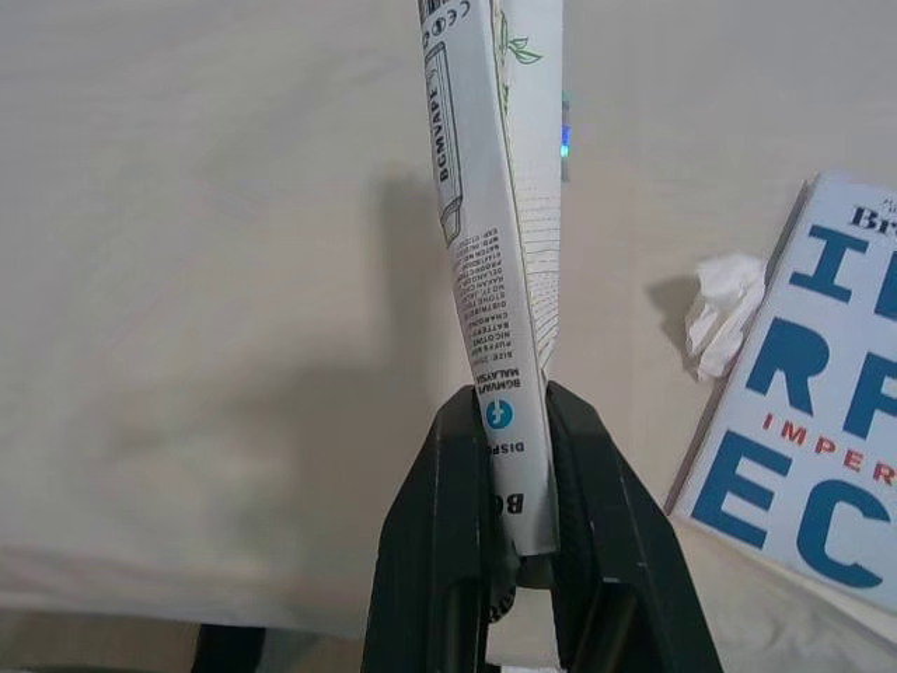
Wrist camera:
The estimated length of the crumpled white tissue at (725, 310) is 5 cm.
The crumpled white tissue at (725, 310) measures 3 cm across.
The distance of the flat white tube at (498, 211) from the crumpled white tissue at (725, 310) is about 18 cm.
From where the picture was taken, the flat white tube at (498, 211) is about 9 cm away.
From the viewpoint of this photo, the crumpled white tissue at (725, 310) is 24 cm away.
